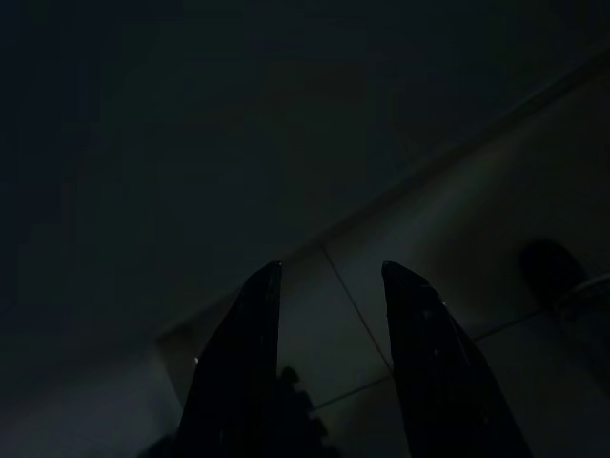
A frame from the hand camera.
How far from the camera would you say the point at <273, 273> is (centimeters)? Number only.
10.3
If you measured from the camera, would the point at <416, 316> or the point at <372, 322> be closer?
point at <416, 316>
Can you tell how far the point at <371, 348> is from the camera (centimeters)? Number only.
72.5
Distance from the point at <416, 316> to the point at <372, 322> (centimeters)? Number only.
66.4
